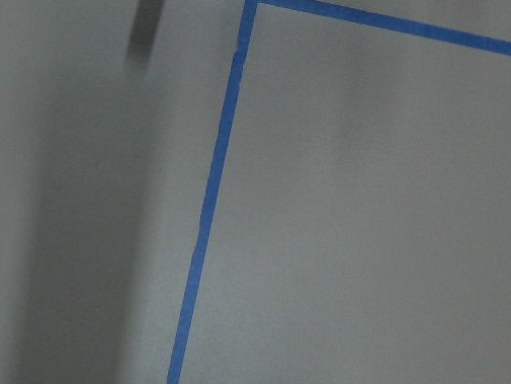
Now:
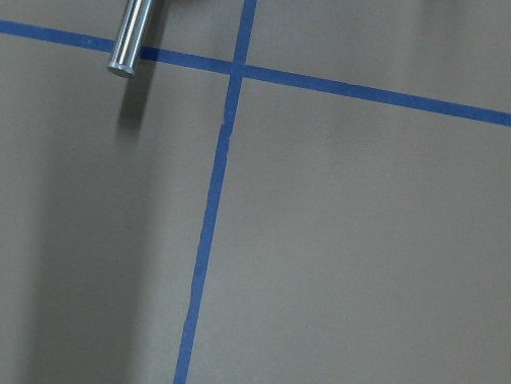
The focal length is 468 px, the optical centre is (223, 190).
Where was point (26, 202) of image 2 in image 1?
[32, 127]
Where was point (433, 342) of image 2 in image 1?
[446, 283]
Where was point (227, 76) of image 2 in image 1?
[242, 1]
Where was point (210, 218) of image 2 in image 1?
[221, 149]
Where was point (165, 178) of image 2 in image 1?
[175, 107]
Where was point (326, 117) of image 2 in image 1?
[343, 46]
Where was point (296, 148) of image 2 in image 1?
[312, 78]
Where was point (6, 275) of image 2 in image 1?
[10, 202]
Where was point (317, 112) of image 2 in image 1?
[334, 41]
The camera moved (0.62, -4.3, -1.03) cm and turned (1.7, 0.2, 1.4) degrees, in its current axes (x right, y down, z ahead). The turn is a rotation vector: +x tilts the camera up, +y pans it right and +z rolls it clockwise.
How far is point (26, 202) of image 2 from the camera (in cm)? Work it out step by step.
Same point in image 1: (32, 127)
Lens distortion: small
Without the rotation = (32, 127) rotated by (-1.7, -0.2, -1.4) degrees = (29, 146)
Parallax in y = 146 - 202 = -56 px
Pixels from centre = 146 - 190 = -44 px
Depth = (focal length · move down - pixels from centre · move ahead) / parallax = (468 · (-4.3) - (-44) · (-1.03)) / (-56) = (-2012.4 - 45.32) / (-56) = -2057.72 / (-56) = 36.7 cm
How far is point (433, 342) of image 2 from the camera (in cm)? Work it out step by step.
Same point in image 1: (446, 283)
Lens distortion: small
Without the rotation = (446, 283) rotated by (-1.7, -0.2, -1.4) degrees = (448, 292)
Parallax in y = 292 - 342 = -50 px
Pixels from centre = 292 - 190 = 102 px
Depth = (focal length · move down - pixels from centre · move ahead) / parallax = (468 · (-4.3) - 102 · (-1.03)) / (-50) = (-2012.4 - (-105.06)) / (-50) = -1907.34 / (-50) = 38.1 cm
